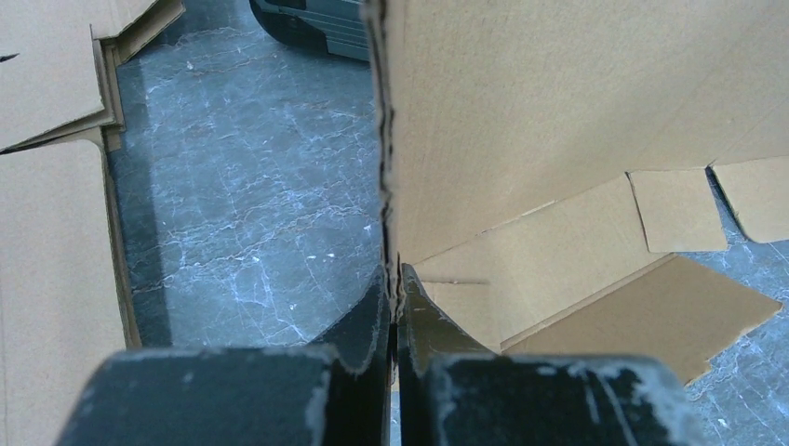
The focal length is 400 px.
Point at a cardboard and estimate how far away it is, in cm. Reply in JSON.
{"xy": [677, 209], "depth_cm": 26.6}
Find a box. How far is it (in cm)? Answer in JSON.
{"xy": [566, 107], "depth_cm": 16.1}
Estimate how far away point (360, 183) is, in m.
0.24
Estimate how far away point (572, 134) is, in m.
0.18
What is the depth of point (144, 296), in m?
0.21
